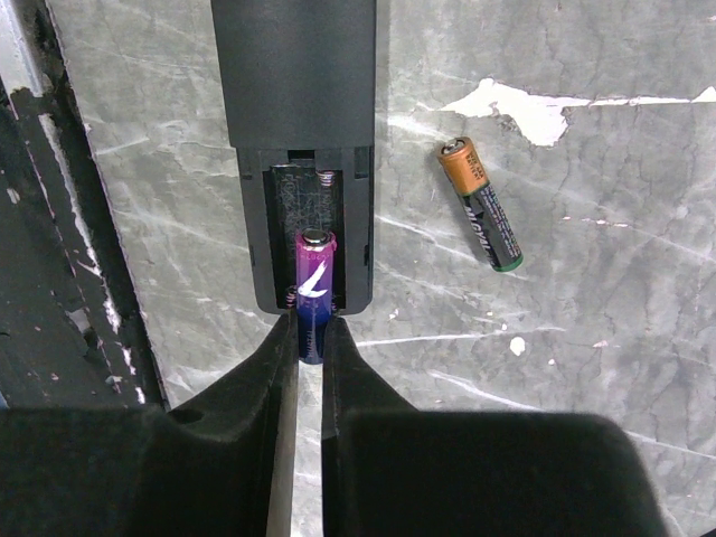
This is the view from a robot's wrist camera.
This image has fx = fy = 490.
how about the spot at (x=651, y=254), is it farther than 21 cm from the camera
A) No B) Yes
A

i need the depth for the spot at (x=9, y=93)
A) 8.4 cm B) 12.8 cm
B

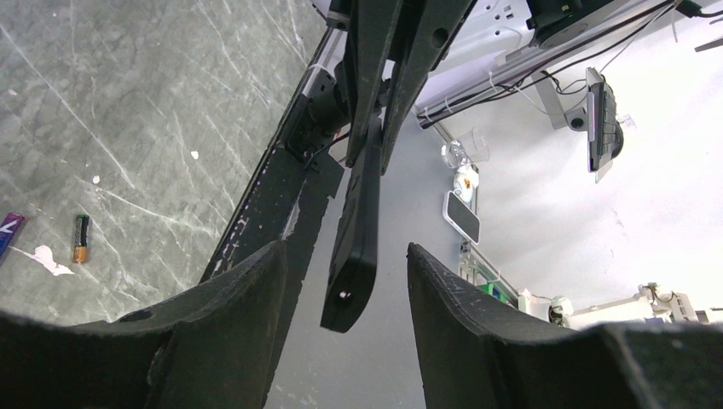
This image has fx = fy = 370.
how about the spot at (x=662, y=242), is it farther than 100 cm from the camera
A) No B) Yes
B

i need the depth for the spot at (x=591, y=316)
A) 176.8 cm B) 92.5 cm
B

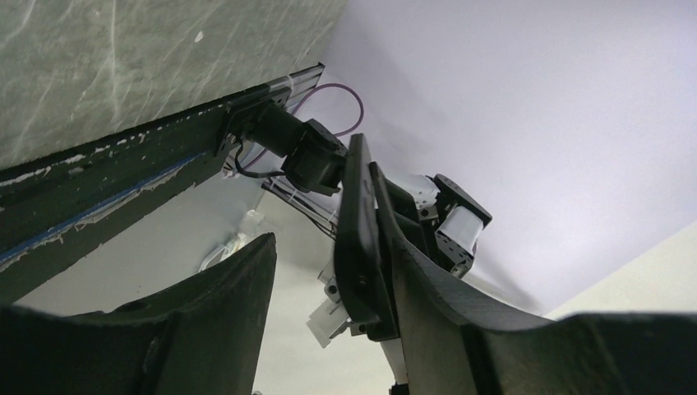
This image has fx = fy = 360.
how about the spot at (x=218, y=209), is it farther than 30 cm from the camera
A) No B) Yes
B

i need the depth for the spot at (x=302, y=311)
A) 274.4 cm B) 135.5 cm C) 95.2 cm D) 192.8 cm
B

